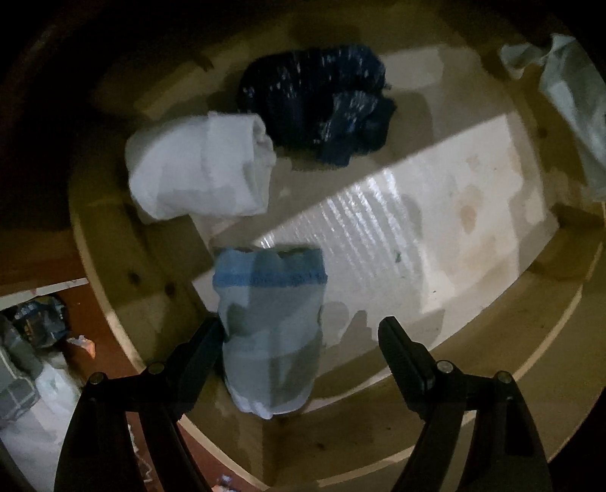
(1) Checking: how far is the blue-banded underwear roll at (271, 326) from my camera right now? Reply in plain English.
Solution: The z-distance from the camera to the blue-banded underwear roll at (271, 326) is 4.2 in.
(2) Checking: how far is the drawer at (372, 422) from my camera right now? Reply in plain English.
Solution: The z-distance from the camera to the drawer at (372, 422) is 4.5 in.
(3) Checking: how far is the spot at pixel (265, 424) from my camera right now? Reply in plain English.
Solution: The z-distance from the camera to the spot at pixel (265, 424) is 5.3 in.
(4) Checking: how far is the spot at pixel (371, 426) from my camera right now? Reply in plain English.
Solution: The z-distance from the camera to the spot at pixel (371, 426) is 4.4 in.
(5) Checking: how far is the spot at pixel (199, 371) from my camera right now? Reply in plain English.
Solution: The z-distance from the camera to the spot at pixel (199, 371) is 3.2 in.
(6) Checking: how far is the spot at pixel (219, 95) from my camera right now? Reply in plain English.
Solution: The z-distance from the camera to the spot at pixel (219, 95) is 5.0 in.
